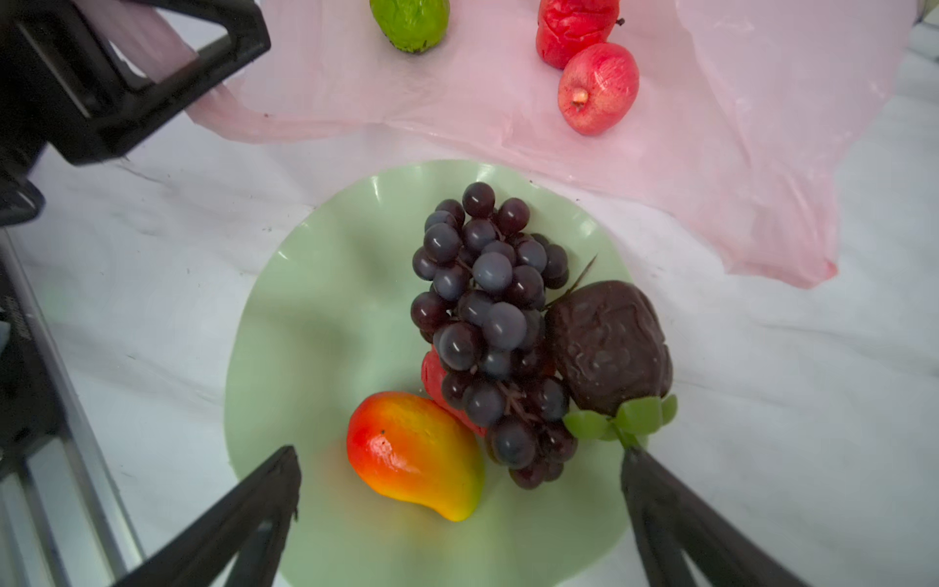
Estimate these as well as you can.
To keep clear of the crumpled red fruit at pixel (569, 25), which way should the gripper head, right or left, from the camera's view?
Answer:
Left.
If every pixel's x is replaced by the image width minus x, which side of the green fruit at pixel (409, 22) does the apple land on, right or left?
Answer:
Left.
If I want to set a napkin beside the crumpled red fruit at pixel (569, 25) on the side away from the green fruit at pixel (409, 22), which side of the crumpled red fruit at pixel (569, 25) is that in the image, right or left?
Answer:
Right.
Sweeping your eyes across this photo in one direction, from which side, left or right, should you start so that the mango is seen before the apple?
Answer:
Left.
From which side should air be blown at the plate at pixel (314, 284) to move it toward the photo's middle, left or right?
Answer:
Left.
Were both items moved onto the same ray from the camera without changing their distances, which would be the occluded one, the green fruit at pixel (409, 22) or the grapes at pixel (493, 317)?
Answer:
The green fruit.
